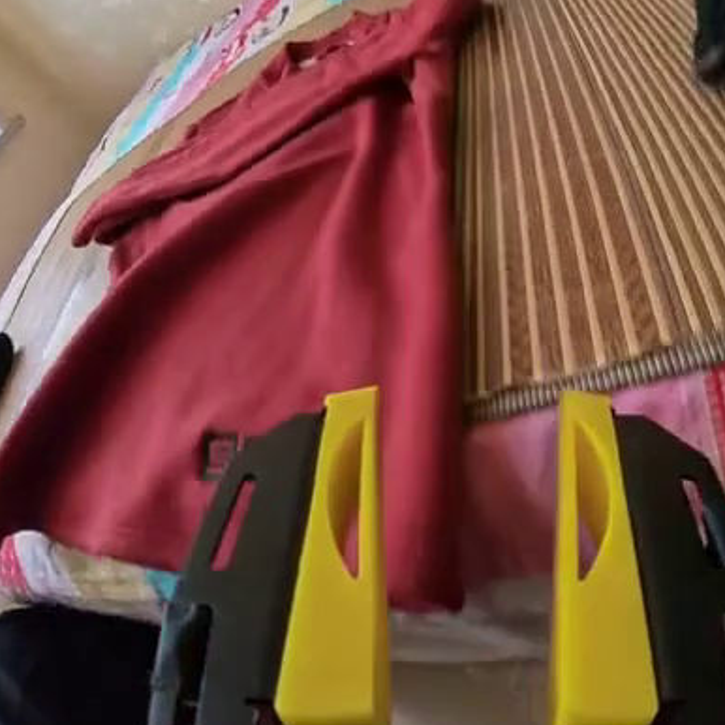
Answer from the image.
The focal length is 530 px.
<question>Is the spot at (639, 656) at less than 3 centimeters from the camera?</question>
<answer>No</answer>
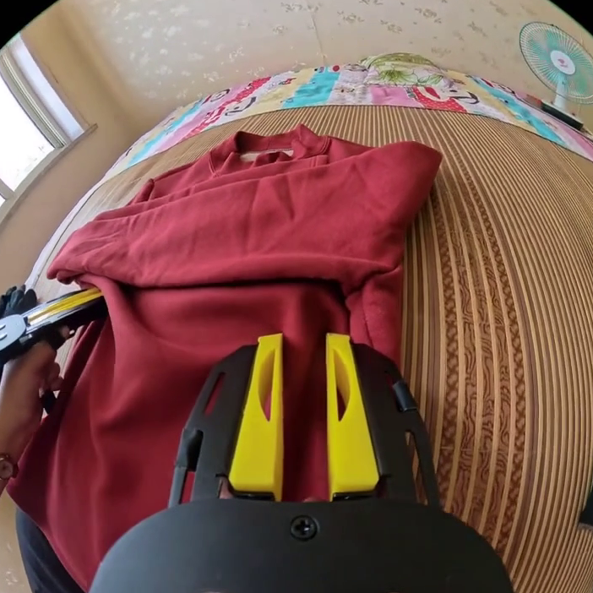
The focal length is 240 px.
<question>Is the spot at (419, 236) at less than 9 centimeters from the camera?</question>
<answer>No</answer>
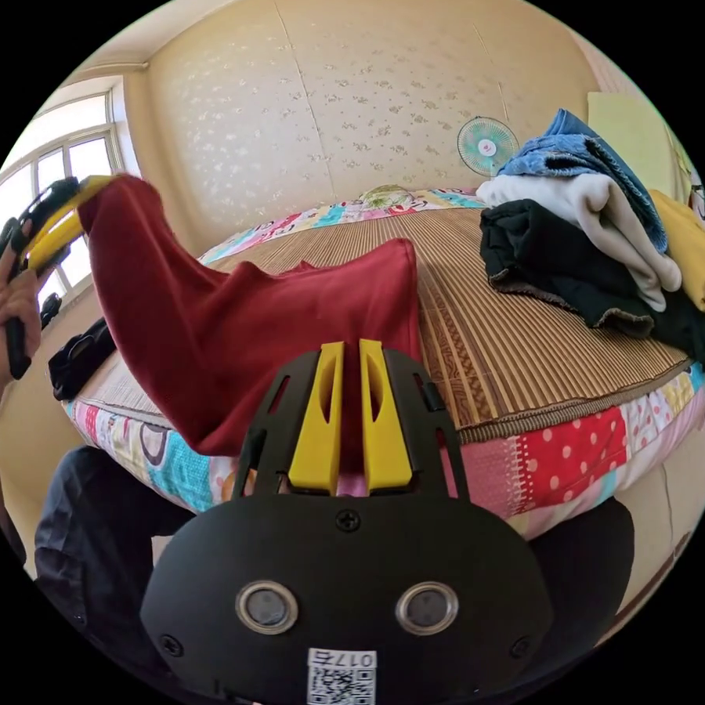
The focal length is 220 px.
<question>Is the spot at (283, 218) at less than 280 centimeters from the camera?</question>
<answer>Yes</answer>
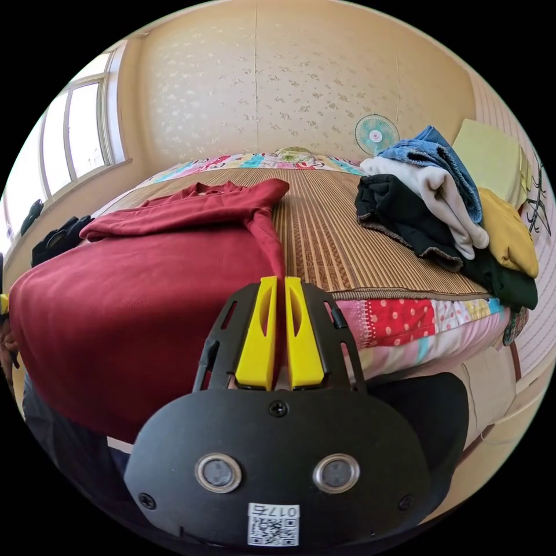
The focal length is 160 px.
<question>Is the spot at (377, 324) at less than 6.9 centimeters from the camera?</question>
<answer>No</answer>
